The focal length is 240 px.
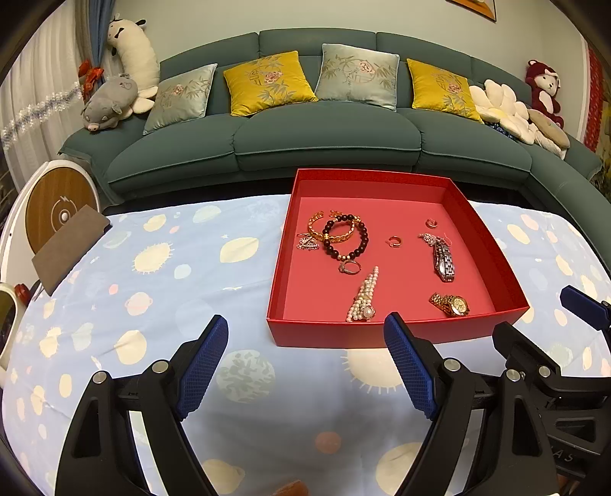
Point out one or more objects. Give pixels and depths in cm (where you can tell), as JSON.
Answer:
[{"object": "silver watch", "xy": [443, 261], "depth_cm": 23.9}, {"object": "pearl bracelet", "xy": [365, 296]}, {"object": "brown card", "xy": [69, 248]}, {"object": "stone", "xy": [349, 267], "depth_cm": 25.5}, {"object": "green sofa", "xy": [306, 137], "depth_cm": 75.2}, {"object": "shallow red box", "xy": [378, 337]}]

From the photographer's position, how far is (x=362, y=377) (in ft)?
0.563

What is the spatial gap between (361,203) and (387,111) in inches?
32.20

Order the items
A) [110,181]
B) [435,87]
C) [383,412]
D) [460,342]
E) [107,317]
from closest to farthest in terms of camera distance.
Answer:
[383,412] → [460,342] → [107,317] → [110,181] → [435,87]

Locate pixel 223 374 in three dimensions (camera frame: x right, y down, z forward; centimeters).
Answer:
(-7.2, 10.2, 17.6)

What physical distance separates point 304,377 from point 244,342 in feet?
0.205

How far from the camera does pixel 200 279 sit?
253mm

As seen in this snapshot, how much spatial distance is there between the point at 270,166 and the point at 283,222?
58.0cm

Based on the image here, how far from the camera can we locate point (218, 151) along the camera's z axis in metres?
0.774

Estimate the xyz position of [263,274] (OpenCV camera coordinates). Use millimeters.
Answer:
(-47, 19, 254)

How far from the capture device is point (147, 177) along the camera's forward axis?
80.3 cm

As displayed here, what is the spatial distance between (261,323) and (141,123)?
1449 mm

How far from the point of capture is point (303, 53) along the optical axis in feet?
3.219

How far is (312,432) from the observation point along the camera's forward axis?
14.1 centimetres

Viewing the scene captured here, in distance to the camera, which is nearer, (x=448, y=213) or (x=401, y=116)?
(x=448, y=213)

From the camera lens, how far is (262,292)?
23.7 cm

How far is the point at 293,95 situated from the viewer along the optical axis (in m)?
0.935

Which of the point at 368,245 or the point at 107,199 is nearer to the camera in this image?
the point at 368,245
